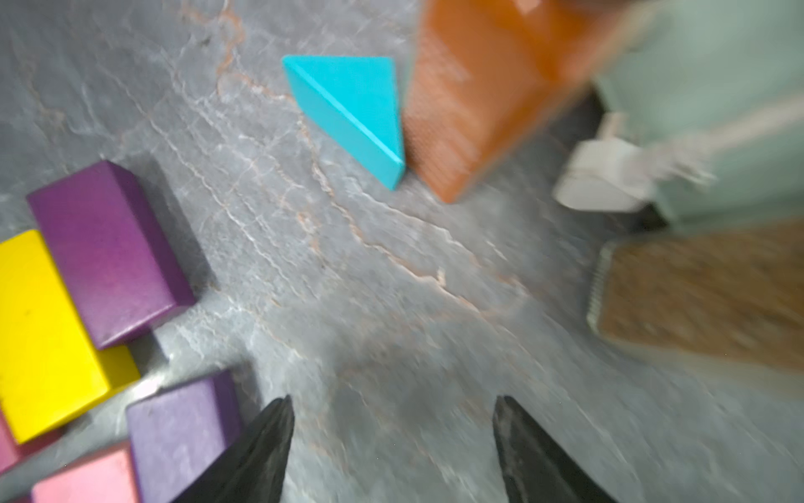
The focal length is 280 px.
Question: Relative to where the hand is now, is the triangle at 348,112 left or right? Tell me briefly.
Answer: My answer: left.

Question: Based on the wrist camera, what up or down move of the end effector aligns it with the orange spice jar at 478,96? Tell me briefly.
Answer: Go 0.089 meters up.

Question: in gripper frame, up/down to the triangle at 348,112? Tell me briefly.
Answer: 0.084 meters up in the tool frame.

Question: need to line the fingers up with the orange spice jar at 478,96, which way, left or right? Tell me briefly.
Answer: Right.

